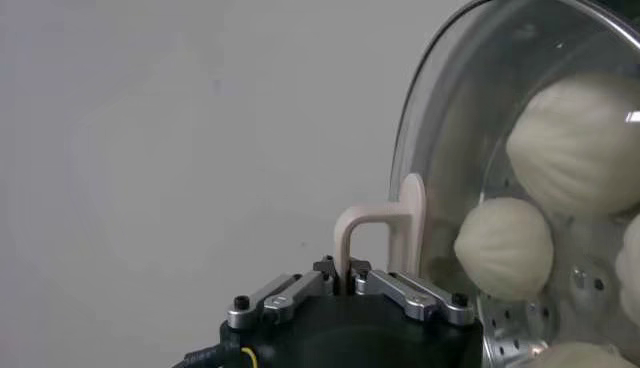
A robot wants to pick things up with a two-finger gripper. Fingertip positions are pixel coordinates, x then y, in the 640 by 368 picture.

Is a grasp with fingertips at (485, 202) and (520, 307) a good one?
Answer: Yes

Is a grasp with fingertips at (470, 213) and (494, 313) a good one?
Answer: No

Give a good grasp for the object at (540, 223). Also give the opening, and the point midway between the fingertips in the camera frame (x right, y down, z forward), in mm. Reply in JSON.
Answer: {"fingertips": [[493, 196], [518, 309]], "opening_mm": 84, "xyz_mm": [138, 47, 246]}

